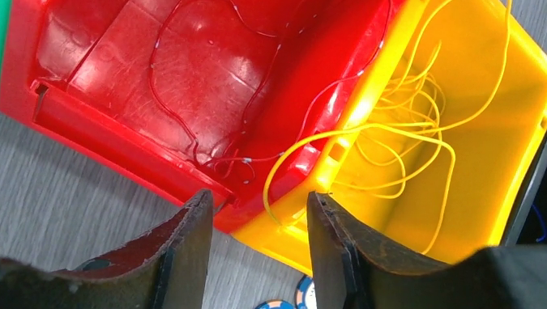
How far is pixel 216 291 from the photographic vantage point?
21.7 cm

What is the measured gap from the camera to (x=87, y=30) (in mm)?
161

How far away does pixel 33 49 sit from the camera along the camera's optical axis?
12.2 centimetres

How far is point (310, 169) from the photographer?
0.148 meters

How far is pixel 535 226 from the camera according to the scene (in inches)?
11.26

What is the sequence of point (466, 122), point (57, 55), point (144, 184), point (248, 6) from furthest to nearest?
1. point (466, 122)
2. point (248, 6)
3. point (144, 184)
4. point (57, 55)

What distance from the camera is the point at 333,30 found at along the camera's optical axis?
7.24 inches

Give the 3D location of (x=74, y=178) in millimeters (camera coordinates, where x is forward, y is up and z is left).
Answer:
(186, -13, 107)

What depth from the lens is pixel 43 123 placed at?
148 millimetres

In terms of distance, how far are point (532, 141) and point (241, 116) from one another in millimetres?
169

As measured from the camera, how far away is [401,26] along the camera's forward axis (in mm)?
162

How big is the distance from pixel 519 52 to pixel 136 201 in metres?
0.234

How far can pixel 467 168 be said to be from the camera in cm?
22.2

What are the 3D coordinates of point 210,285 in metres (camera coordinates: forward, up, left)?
(0.215, -0.081, 0.039)

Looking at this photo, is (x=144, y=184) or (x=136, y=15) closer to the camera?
(x=144, y=184)

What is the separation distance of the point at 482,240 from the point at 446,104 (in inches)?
4.60

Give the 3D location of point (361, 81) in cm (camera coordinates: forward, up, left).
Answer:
(15.5, 3.3, -3.9)

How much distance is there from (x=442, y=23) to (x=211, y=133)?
15.3cm

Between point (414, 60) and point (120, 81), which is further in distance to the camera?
point (414, 60)

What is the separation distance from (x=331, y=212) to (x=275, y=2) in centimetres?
15.8

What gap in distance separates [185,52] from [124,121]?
53 mm

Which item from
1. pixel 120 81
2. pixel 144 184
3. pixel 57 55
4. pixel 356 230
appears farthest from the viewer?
pixel 120 81
